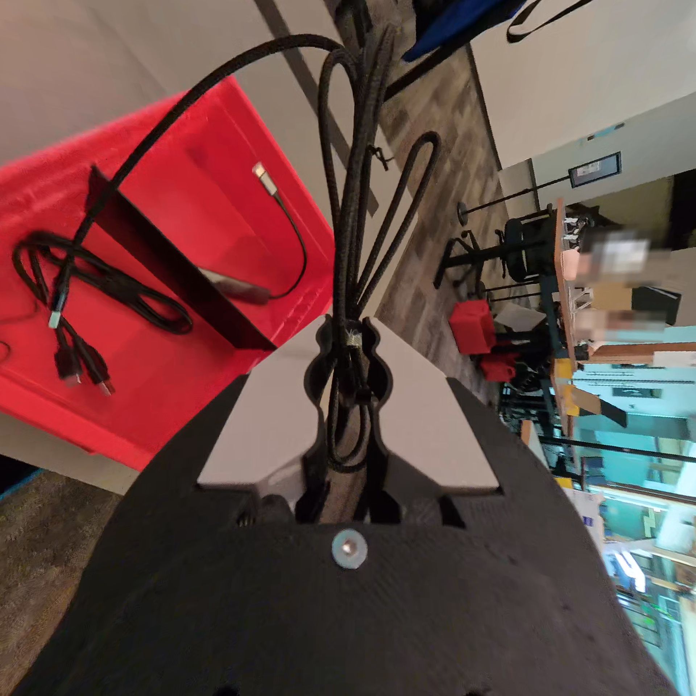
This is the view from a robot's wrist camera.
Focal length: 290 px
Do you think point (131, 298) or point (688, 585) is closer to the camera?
point (131, 298)
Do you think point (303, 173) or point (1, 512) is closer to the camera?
point (303, 173)
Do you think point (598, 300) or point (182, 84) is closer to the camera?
point (182, 84)
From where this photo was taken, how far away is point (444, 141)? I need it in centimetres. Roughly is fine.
about 274 centimetres
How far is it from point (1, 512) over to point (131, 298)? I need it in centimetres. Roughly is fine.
about 81 centimetres
